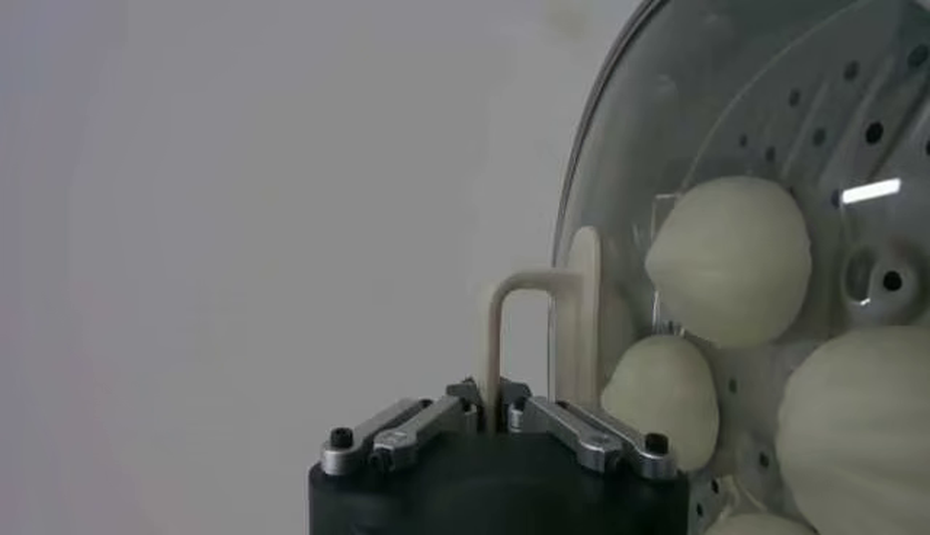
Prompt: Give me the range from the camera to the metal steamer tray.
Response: 0.20 m

